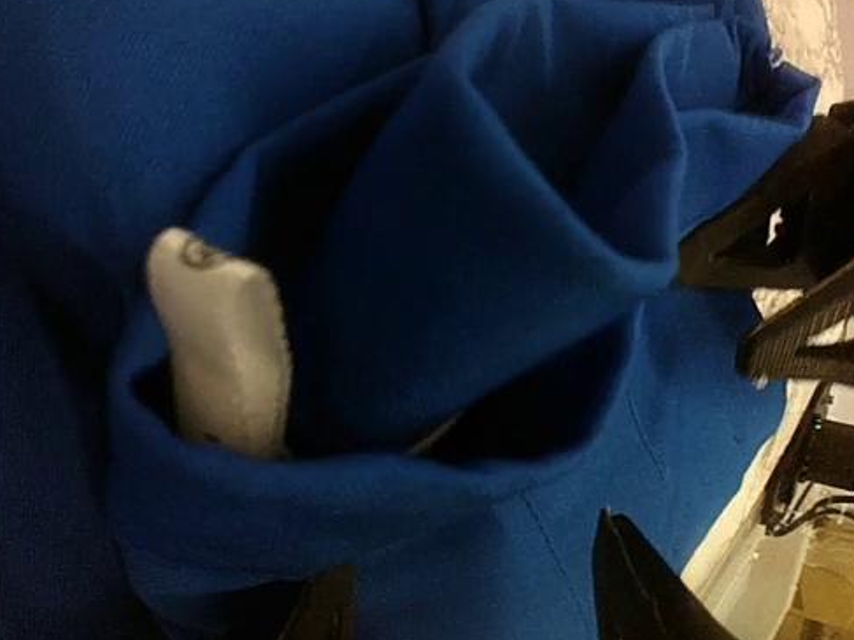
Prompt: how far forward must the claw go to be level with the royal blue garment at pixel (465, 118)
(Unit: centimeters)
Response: I'd say 1.0 cm.

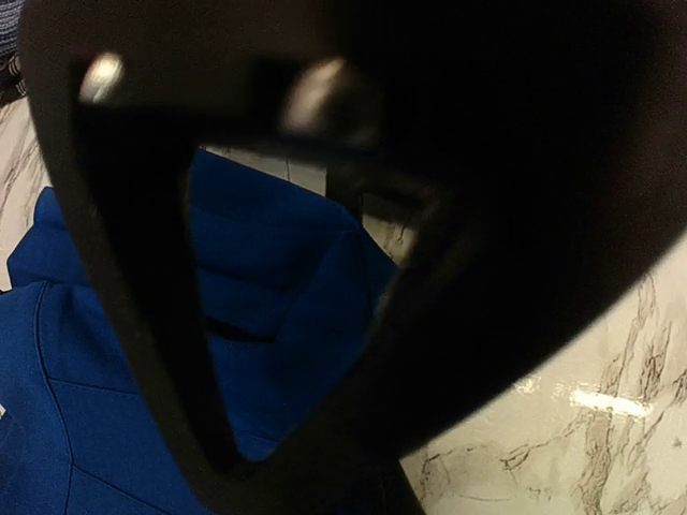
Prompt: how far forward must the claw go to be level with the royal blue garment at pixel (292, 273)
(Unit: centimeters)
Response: I'd say 7.0 cm.

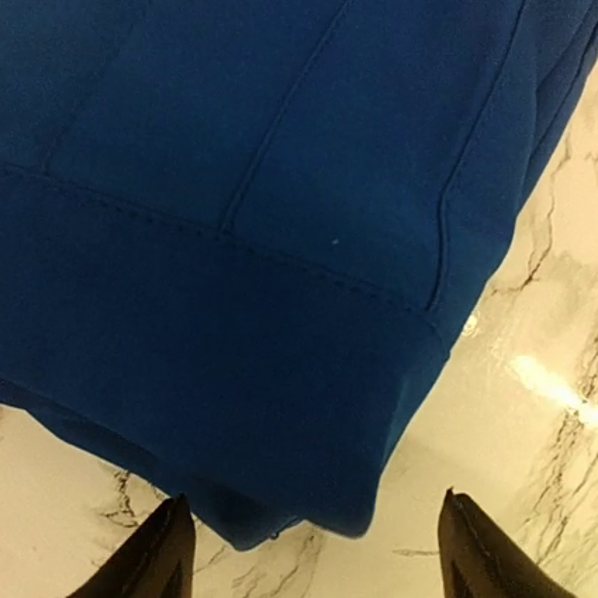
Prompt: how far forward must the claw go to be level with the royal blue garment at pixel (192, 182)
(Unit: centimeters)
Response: I'd say 5.2 cm.

